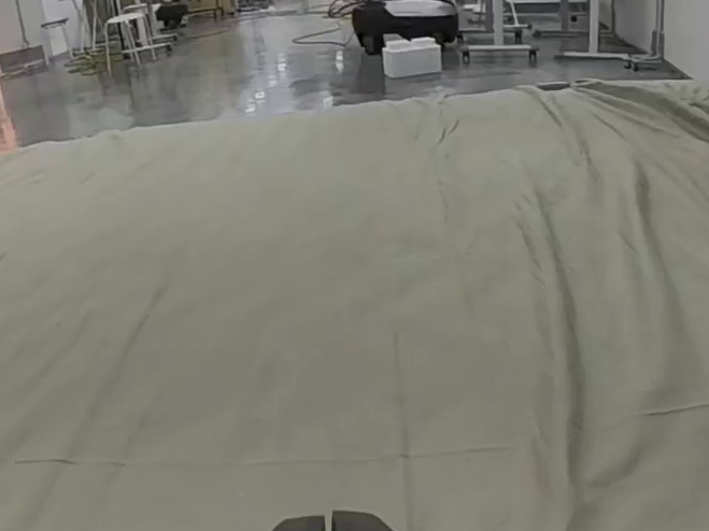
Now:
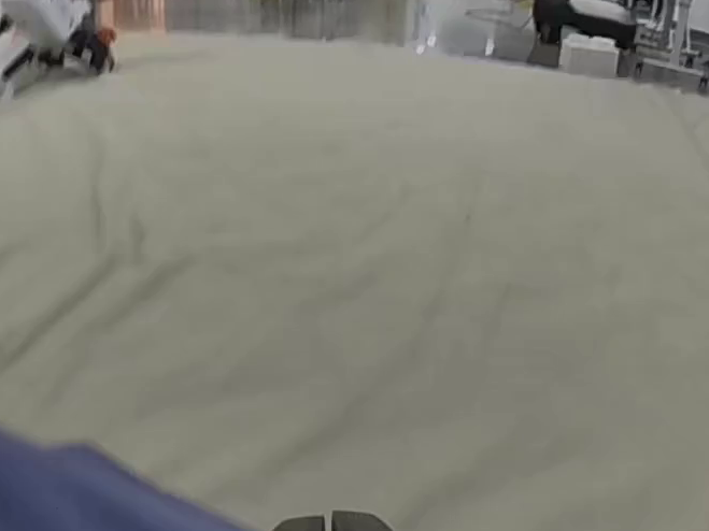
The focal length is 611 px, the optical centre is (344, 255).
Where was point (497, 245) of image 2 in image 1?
[148, 369]
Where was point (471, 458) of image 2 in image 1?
out of view
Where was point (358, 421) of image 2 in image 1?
out of view
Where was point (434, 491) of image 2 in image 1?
out of view
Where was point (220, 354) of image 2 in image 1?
out of view
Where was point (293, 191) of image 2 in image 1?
out of view
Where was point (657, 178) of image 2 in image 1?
[368, 226]
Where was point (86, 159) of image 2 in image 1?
out of view
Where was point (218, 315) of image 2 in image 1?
out of view
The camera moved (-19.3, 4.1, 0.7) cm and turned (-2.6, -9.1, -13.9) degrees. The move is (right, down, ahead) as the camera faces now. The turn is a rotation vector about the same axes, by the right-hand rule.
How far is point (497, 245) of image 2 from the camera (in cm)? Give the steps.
Match in image 1: (148, 369)
Lens distortion: too large to triangulate
Depth ≈ 42.5 cm
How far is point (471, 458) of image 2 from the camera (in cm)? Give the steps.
Match in image 1: out of view, so can't triangulate
Depth ≈ 25.7 cm
